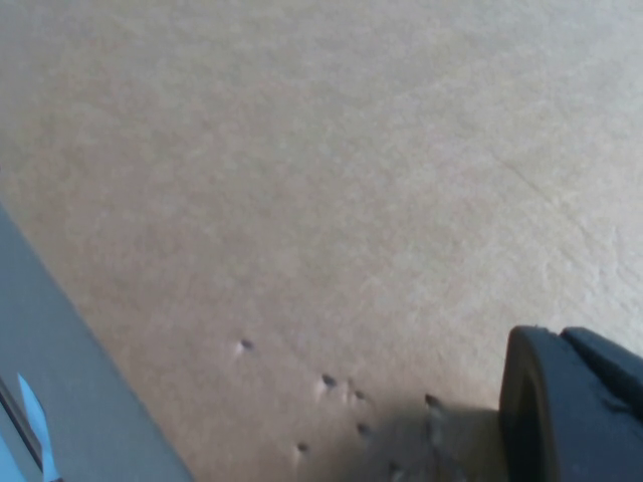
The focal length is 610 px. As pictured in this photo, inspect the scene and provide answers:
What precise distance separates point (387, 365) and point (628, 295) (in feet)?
0.197

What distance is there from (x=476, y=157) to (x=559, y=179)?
21mm

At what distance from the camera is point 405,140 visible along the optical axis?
0.504 feet

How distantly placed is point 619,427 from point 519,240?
0.221 ft

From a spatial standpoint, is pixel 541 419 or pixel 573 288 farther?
pixel 573 288

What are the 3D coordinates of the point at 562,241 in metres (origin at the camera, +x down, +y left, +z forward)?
(-0.002, -0.058, 0.143)

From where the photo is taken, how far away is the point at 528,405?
0.315 feet

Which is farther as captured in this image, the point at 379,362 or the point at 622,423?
the point at 379,362

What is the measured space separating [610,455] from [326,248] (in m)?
0.072

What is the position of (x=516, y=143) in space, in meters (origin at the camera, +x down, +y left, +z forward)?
(-0.028, -0.053, 0.160)

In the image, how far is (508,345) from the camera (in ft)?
0.377

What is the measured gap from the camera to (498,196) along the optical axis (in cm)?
14.8

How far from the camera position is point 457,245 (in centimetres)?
13.7

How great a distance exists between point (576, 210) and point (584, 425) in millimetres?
83

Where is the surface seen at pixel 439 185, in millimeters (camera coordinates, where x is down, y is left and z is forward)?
(-15, -30, 147)

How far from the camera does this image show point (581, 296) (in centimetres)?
13.5

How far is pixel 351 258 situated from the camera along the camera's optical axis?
0.130m

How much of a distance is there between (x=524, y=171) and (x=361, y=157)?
4.2 cm

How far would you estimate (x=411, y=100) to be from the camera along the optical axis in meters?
0.162

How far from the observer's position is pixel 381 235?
0.135 meters

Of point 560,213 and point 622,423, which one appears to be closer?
point 622,423
